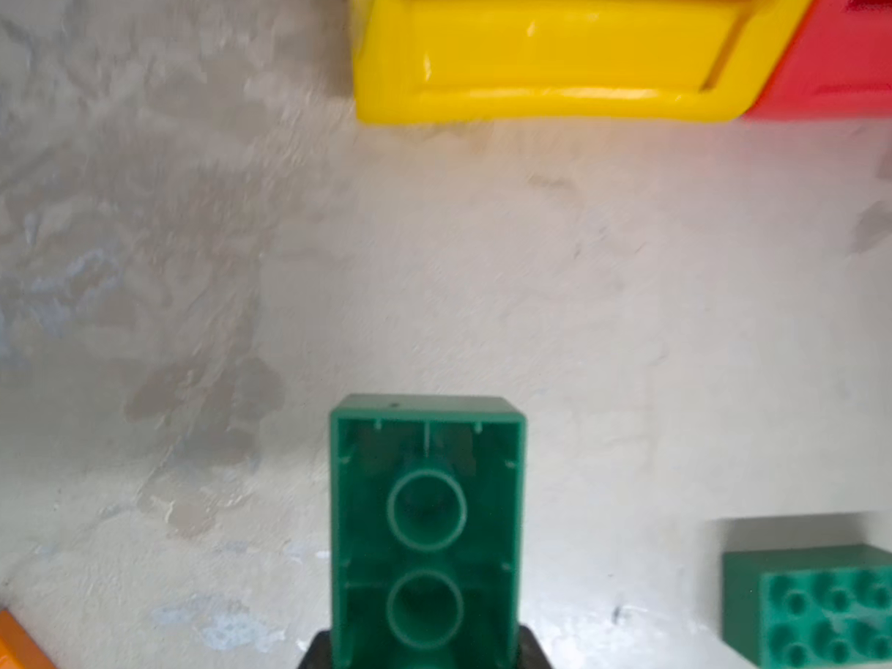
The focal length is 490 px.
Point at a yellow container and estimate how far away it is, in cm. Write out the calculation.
Pixel: (493, 29)
Opposite edges: (351, 32), (793, 32)
Apparent size = 793 - 351 = 442 px
Actual size ≈ 11.9 cm
Distance = focal length * actual size / apparent size = 490 * 11.9 / 442 = 13.2 cm
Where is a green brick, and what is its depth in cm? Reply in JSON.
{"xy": [820, 607], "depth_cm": 16.6}
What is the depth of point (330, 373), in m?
0.17
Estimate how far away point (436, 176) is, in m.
0.17
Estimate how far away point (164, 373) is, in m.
0.16
